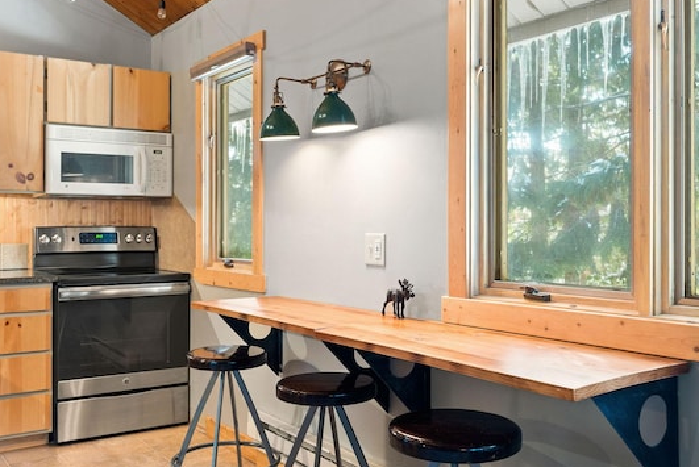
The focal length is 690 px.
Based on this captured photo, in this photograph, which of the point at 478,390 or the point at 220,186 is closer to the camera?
the point at 478,390

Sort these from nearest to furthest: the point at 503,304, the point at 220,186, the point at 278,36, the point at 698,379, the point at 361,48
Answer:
the point at 698,379, the point at 503,304, the point at 361,48, the point at 278,36, the point at 220,186

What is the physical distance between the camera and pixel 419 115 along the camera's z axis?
247 cm

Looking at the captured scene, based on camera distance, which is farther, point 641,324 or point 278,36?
point 278,36

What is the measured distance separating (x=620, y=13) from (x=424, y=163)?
798 millimetres

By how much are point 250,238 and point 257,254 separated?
283 mm

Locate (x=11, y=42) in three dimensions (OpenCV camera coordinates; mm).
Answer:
(-2054, -1159, 4164)

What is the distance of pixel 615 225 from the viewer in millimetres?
1959

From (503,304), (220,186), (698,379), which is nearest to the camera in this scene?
(698,379)

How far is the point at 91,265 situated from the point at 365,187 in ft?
7.73

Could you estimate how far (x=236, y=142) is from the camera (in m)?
3.81

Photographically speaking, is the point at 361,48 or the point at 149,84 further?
the point at 149,84

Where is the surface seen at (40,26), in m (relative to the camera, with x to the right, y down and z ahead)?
(-1.92, -1.28, 4.26)

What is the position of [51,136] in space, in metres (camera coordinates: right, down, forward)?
(-1.70, -0.56, 3.94)

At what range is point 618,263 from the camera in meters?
1.95

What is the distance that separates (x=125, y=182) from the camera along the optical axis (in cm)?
420

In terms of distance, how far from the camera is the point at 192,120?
4.12 m

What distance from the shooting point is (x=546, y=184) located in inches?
84.5

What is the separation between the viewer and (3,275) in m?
3.84

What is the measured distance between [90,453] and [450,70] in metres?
2.72

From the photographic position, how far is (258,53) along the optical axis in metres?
3.40

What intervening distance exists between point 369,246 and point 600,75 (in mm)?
1087

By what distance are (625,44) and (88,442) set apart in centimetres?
332
